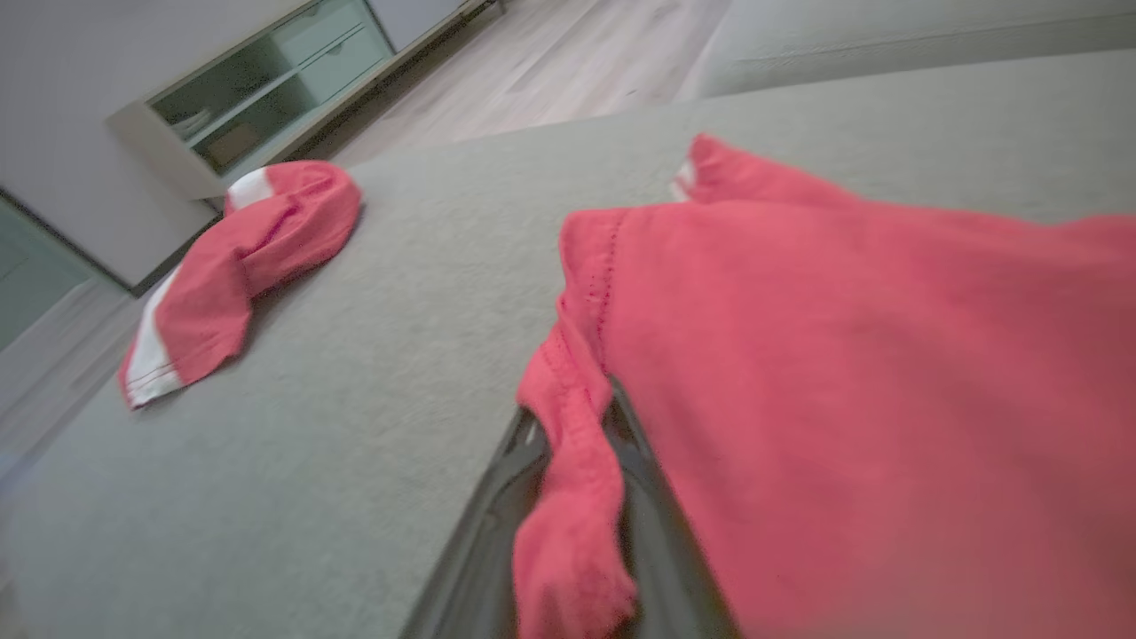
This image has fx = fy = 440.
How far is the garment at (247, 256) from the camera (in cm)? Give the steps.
Physical span ≈ 22.2 cm
Edges: (120, 386), (336, 166)
Apparent span = √((336 - 120)² + (386 - 166)²) = 308 px
Depth = focal length × physical span / apparent span = 440 × 22.2 / 308 = 31.7 cm
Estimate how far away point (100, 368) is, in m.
1.41
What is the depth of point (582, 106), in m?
1.28
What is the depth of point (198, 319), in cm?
27.3
